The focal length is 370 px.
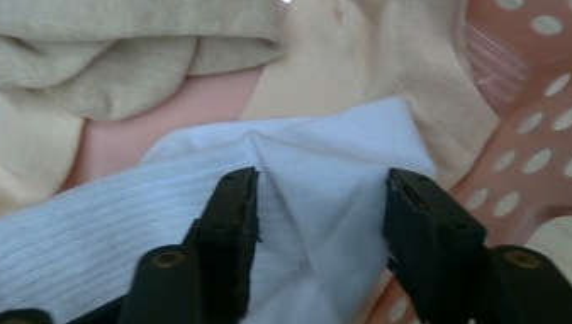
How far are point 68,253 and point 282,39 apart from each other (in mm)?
97

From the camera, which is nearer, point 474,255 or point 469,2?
point 474,255

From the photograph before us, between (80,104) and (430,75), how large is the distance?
0.125 meters

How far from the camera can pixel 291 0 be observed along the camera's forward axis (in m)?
0.141

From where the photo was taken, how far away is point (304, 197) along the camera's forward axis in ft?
0.312

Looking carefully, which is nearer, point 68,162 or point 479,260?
point 479,260

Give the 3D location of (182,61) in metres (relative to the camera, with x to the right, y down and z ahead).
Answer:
(-0.036, -0.035, 0.131)

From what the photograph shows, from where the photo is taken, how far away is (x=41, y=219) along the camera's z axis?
101 millimetres

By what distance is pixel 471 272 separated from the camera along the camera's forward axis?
6.9cm

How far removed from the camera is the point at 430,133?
0.133 m

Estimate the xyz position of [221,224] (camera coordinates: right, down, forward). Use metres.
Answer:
(-0.013, 0.012, 0.072)

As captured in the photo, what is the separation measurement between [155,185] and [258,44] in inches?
2.40

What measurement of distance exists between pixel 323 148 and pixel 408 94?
0.149 ft

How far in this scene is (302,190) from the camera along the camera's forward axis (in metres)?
0.095

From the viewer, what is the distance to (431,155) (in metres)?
0.135

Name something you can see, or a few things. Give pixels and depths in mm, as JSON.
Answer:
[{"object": "white sock", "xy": [102, 226], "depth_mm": 108}]

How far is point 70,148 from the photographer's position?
139 millimetres
